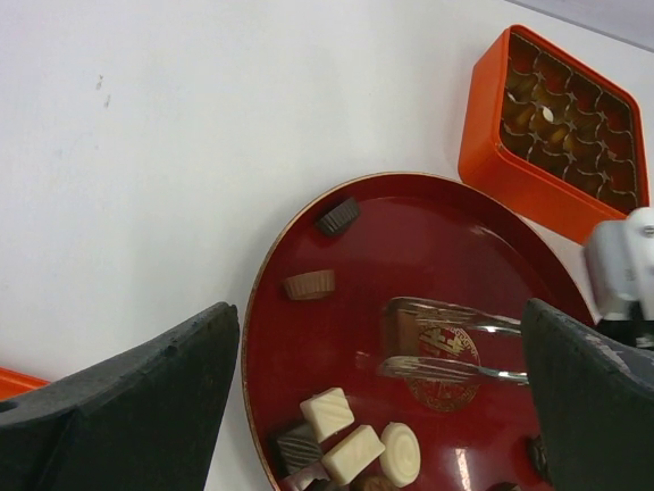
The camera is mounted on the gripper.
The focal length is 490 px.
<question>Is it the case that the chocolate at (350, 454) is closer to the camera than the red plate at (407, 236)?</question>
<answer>Yep</answer>
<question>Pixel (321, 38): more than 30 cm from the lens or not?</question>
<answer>Yep</answer>
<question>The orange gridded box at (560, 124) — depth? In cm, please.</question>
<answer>About 47.5 cm</answer>
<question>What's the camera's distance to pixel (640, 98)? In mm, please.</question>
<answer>About 632 mm</answer>
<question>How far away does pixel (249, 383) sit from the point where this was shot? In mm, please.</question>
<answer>About 289 mm</answer>
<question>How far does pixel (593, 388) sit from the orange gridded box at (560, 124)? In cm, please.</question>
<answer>About 45.1 cm</answer>
